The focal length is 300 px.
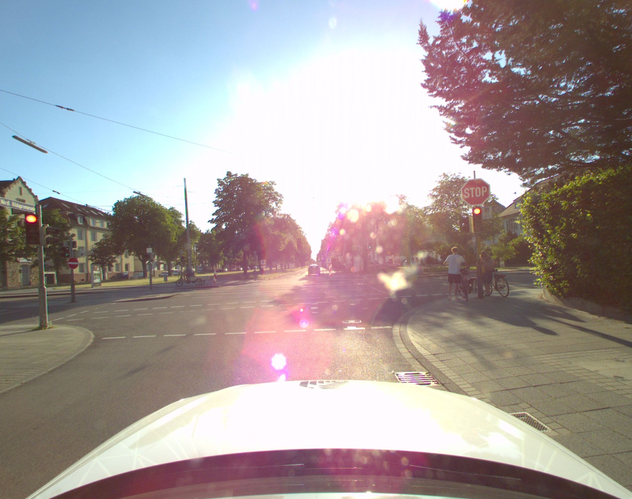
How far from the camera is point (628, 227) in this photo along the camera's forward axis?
17.8 feet

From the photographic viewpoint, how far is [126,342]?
6362 millimetres

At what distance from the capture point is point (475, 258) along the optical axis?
171 ft

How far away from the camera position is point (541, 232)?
8.18 meters

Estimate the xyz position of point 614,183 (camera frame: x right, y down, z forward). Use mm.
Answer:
(5558, -1202, 5627)

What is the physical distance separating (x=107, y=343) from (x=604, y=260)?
34.3ft

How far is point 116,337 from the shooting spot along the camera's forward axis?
6892mm

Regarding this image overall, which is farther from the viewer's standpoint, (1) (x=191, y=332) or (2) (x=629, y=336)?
(1) (x=191, y=332)

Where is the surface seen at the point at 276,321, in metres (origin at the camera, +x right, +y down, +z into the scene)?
(-1.08, 1.96, 8.28)

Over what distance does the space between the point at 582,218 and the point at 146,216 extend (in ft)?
220

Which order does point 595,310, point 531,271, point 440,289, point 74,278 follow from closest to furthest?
point 595,310, point 531,271, point 440,289, point 74,278

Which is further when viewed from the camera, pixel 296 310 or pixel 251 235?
pixel 251 235

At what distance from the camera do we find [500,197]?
32796mm

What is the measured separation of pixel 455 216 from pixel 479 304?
91.9ft

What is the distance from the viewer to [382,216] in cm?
3339

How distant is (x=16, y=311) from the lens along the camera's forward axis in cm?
1330

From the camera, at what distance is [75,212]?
63418 millimetres

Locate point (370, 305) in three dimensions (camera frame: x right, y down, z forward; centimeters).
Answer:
(193, 196, 1057)

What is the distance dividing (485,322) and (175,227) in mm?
64075

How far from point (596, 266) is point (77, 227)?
76797 millimetres

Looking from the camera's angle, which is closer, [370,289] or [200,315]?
[200,315]

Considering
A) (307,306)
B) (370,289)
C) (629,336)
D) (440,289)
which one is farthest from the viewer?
(370,289)

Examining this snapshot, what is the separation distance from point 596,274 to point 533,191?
12.5ft
